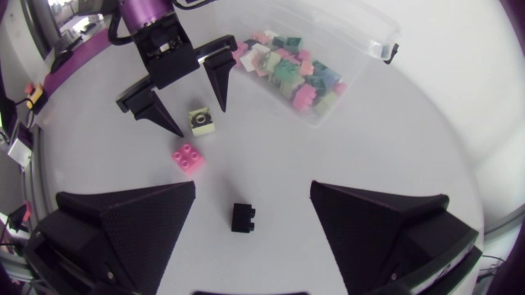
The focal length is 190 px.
What's the actual width across the black brick?
Answer:
approx. 2.1 centimetres
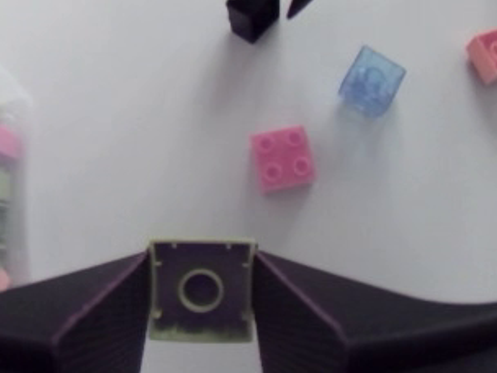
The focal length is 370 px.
What's the actual width across the pink brick at <282, 157>?
Answer:
approx. 3.2 centimetres
